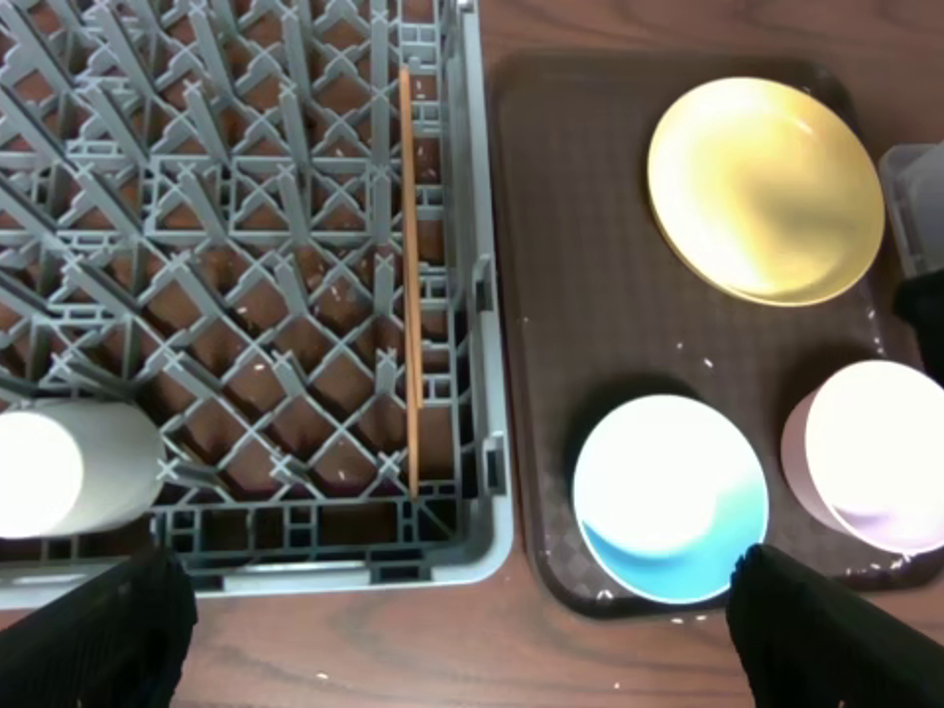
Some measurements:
Should the camera swing left or right to carry the yellow plate at <766, 187> away from the centre of the view?
left
Would it be wrong to say the yellow plate at <766, 187> is in the left half of the picture?
yes
